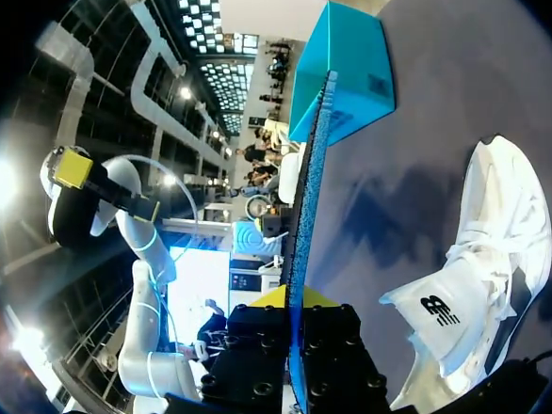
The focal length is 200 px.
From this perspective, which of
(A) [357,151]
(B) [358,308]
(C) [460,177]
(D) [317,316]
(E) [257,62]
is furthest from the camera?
(E) [257,62]

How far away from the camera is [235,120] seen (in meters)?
7.535

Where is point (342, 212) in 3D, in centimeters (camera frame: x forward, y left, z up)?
(51.0, -17.7, -1.3)

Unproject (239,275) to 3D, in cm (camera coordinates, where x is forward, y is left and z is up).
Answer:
(458.9, 90.8, -165.4)

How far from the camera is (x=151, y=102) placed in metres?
4.716

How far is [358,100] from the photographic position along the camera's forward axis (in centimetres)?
29.5

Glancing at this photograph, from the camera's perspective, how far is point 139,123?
4.601m

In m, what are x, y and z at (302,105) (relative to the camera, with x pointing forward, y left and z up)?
(0.603, -0.084, 0.343)

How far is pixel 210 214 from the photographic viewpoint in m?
7.178

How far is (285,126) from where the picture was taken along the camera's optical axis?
2.532 metres

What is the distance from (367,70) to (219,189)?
772.5cm

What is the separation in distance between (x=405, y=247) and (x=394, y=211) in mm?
70

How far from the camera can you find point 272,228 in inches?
107.91

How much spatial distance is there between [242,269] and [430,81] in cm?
477.5

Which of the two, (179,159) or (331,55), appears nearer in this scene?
(331,55)

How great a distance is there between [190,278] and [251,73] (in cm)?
732.1

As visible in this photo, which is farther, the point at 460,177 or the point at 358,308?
the point at 358,308

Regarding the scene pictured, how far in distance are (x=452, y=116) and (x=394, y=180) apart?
16.1 cm

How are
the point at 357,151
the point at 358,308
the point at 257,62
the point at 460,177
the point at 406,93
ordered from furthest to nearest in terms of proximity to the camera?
the point at 257,62 → the point at 357,151 → the point at 358,308 → the point at 406,93 → the point at 460,177

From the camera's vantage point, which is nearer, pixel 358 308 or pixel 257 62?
pixel 358 308

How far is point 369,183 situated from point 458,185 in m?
0.220

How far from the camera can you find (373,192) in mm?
367

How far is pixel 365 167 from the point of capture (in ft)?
1.312
